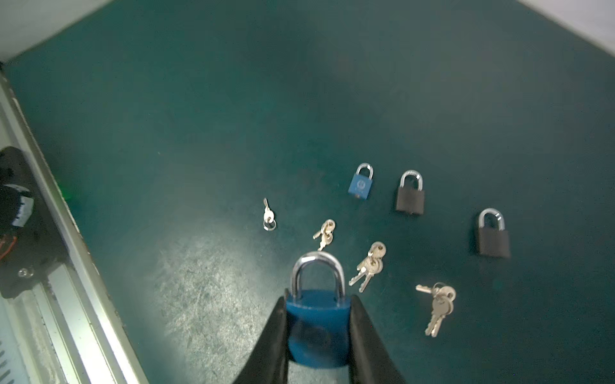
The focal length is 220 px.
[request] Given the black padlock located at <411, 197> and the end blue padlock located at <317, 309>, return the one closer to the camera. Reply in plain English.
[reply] Of the black padlock located at <411, 197> and the end blue padlock located at <317, 309>, nearest the camera position is the end blue padlock.
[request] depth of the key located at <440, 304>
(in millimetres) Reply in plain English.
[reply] The distance from the camera to the key located at <440, 304> is 230 millimetres.
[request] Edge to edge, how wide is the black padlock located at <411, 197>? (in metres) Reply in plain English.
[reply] In reality, the black padlock located at <411, 197> is 0.031 metres wide.
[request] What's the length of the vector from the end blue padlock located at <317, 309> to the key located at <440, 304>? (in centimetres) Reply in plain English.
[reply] The 3D distance between the end blue padlock located at <317, 309> and the key located at <440, 304> comes to 21.6 centimetres.
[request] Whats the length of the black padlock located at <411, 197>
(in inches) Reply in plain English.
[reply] Along its longest axis, the black padlock located at <411, 197> measures 2.1 inches.
